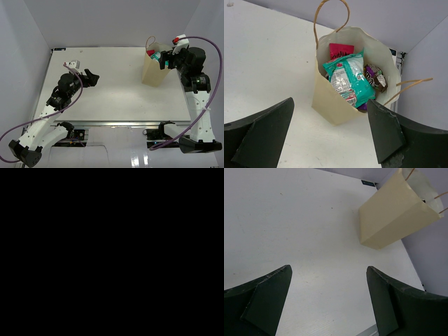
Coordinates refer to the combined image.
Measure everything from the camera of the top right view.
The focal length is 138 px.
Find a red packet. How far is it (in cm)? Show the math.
Location: (341, 52)
Endpoints: (329, 51), (353, 51)
Apparent size = 353 - 329 = 24 px
Real size ≈ 7.1 cm
Distance from the camera = focal length × real size / apparent size = 138 × 7.1 / 24 = 40.8 cm
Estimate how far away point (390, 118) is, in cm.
9.1
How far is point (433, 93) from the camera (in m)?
0.434
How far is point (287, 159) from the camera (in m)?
0.444
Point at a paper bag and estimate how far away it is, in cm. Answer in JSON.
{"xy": [323, 95], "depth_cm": 33.9}
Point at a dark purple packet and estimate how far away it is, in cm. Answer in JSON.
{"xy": [374, 77], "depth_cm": 37.4}
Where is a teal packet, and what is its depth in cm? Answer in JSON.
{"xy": [348, 82], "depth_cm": 36.4}
